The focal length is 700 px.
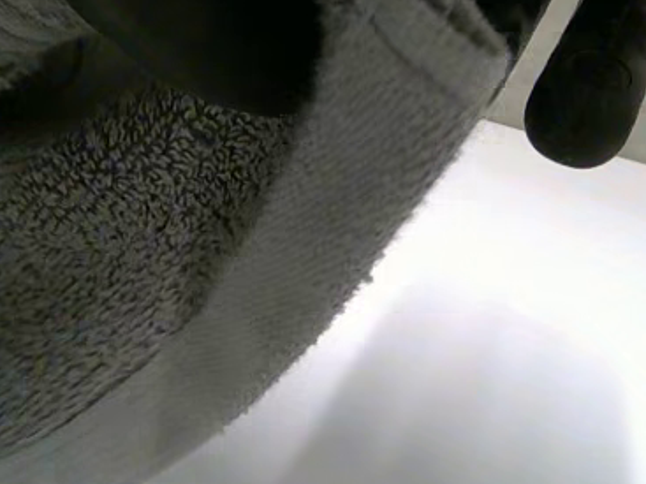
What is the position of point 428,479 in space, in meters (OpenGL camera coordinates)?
(0.038, -0.084, -0.256)

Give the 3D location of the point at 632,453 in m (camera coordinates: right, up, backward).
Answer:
(0.123, -0.084, -0.279)

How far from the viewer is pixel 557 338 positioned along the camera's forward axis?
0.335 metres

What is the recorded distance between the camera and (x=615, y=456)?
10.89 inches

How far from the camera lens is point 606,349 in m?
0.334

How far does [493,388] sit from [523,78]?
15.84 inches

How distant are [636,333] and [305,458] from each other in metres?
0.193

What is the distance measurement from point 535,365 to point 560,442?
1.71 inches

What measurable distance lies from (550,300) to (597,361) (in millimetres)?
48

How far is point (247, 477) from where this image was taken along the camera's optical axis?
0.243 meters

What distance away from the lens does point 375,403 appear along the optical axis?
0.924ft

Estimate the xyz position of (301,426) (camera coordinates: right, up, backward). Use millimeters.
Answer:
(-7, -68, -265)

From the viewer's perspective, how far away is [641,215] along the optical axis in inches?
19.37

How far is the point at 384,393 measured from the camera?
11.30 inches

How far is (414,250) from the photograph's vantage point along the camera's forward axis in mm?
390

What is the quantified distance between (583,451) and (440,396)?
5.9cm

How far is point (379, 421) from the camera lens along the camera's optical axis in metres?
0.274
